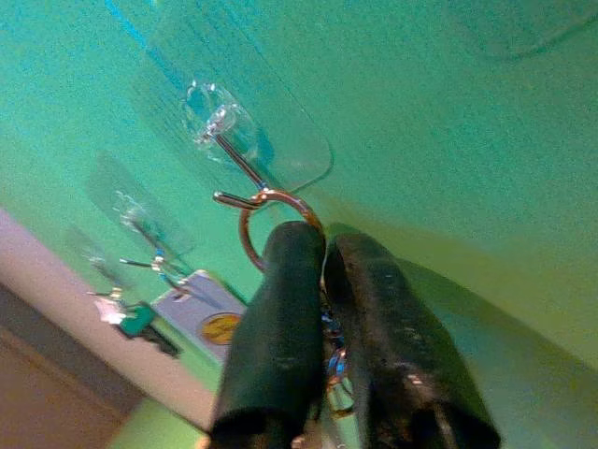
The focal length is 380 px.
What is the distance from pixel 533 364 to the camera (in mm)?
109

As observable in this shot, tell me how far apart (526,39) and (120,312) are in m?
0.287

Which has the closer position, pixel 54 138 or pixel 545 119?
pixel 545 119

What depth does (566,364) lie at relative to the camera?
4.09 inches

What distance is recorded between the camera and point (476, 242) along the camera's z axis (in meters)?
0.092

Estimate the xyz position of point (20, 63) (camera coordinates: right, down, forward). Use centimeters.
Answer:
(-10.2, -5.6, 13.7)

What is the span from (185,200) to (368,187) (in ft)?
0.255

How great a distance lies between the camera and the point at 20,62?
0.446 ft

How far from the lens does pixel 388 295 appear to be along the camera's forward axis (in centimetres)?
7.0

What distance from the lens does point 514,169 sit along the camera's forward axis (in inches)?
3.04

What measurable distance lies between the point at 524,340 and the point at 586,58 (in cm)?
7.7

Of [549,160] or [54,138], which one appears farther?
[54,138]

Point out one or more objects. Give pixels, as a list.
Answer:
- key ring (250,236)

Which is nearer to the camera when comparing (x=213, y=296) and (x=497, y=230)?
(x=497, y=230)

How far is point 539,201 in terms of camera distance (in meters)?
0.079

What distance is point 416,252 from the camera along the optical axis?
4.01 inches

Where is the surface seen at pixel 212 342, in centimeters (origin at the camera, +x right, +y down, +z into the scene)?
(-4.9, 7.0, 20.9)

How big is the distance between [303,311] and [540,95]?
5.7 cm
